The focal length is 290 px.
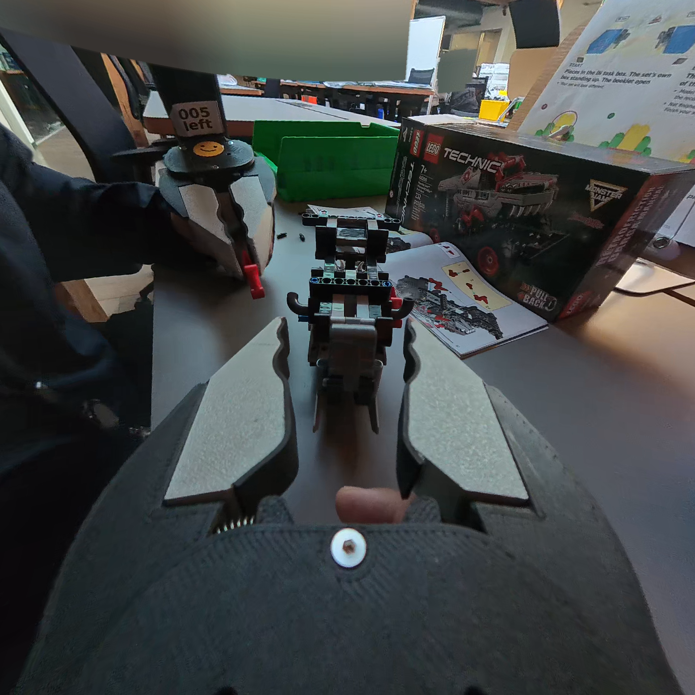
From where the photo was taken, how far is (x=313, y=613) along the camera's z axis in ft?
0.14

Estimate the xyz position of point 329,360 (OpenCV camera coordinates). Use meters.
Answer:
(-0.010, 0.007, 0.155)

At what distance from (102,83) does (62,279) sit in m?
4.70

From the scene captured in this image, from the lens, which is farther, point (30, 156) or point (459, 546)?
point (30, 156)

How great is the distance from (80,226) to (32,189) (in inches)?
1.85

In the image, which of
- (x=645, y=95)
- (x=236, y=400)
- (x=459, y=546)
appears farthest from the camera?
(x=645, y=95)

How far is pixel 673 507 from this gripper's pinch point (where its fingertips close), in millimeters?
226

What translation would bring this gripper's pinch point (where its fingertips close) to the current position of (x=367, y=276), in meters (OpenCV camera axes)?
(0.013, -0.029, 0.024)

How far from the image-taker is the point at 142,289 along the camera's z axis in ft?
4.60

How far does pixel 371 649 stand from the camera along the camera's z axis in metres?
0.04

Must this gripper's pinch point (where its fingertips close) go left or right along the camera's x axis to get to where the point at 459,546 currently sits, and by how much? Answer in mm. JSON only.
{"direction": "right", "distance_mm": 20}

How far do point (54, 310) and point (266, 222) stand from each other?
0.18 m

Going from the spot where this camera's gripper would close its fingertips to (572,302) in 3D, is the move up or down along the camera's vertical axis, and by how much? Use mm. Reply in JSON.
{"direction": "up", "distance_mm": 31}

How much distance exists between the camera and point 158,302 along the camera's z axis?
29.7 centimetres

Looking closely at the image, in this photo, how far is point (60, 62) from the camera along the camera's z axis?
0.98 m

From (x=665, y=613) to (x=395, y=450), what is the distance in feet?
0.47

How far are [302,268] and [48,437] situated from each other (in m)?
0.27

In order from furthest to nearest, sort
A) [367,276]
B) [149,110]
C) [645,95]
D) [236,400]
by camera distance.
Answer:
[149,110] → [645,95] → [367,276] → [236,400]

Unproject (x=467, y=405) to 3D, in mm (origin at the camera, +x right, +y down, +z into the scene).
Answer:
(35, 17, 84)

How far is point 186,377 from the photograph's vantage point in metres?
0.23

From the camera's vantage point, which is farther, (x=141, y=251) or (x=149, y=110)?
(x=149, y=110)

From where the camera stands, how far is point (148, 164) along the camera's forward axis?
0.85 meters

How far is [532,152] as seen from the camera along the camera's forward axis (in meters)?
0.28

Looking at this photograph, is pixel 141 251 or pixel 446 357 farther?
pixel 141 251

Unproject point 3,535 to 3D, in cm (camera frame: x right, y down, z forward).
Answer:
(-19.3, 10.5, 16.3)

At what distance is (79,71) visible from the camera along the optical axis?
1.07m

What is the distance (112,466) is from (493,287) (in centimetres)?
42.1
